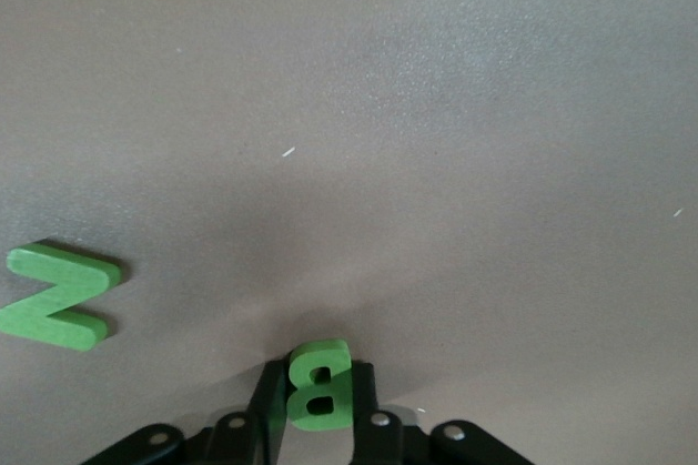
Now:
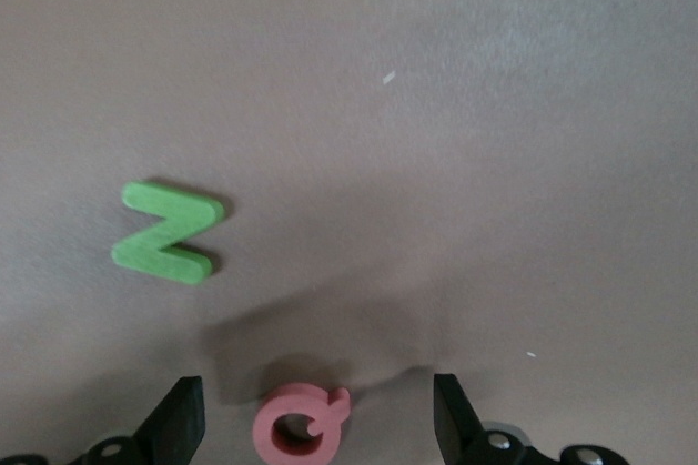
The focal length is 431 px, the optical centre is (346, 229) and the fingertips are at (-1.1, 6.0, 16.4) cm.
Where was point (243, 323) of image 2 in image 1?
[140, 385]
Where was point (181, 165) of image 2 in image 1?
[75, 228]
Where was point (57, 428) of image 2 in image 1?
out of view
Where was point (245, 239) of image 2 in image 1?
[144, 302]
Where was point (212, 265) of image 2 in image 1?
[107, 329]
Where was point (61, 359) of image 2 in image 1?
out of view
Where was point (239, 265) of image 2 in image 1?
[136, 328]
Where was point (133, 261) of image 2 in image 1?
[18, 327]
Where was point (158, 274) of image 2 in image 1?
[45, 341]
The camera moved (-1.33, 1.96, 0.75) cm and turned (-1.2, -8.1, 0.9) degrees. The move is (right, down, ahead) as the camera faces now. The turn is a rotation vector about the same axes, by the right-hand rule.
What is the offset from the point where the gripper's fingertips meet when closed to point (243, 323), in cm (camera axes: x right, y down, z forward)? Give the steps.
In image 1: (140, 385)
Lens distortion: small
Corrected for the turn = (140, 385) rotated by (1.2, 8.1, -0.9) degrees = (214, 369)
Parallax in y = 369 - 323 = 46 px
Pixels from centre = 369 - 229 = 140 px
Depth = (focal length * move down - pixels from centre * move ahead) / parallax = (431 * 1.96 - 140 * 0.75) / 46 = (844.76 - 105) / 46 = 739.76 / 46 = 16.1 cm
Right of the camera = (x - centre x) * depth / focal length = (243 - 346) * 16.1 / 431 = -3.8 cm
Down from the camera = (y - centre y) * depth / focal length = (323 - 229) * 16.1 / 431 = 3.5 cm
From the fingertips = (right, down, depth) - fingertips = (-3.8, 3.5, 16.1) - (-1.1, 6.0, 16.4) = (-2.7, -2.5, -0.3) cm
Would the fingertips close on that exact spot? no
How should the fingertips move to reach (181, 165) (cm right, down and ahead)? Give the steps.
In image 1: (75, 228)
Lens distortion: small
Corrected for the turn = (75, 228) rotated by (1.2, 8.1, -0.9) degrees = (153, 223)
Parallax in y = 223 - 165 = 58 px
Pixels from centre = 223 - 229 = -6 px
Depth = (focal length * move down - pixels from centre * move ahead) / parallax = (431 * 1.96 - (-6) * 0.75) / 58 = (844.76 - (-4.5)) / 58 = 849.26 / 58 = 14.6 cm
Right of the camera = (x - centre x) * depth / focal length = (181 - 346) * 14.6 / 431 = -5.6 cm
Down from the camera = (y - centre y) * depth / focal length = (165 - 229) * 14.6 / 431 = -2.2 cm
From the fingertips = (right, down, depth) - fingertips = (-5.6, -2.2, 14.6) - (-1.1, 6.0, 16.4) = (-4.5, -8.2, -1.8) cm
Would the fingertips close on that exact spot? no
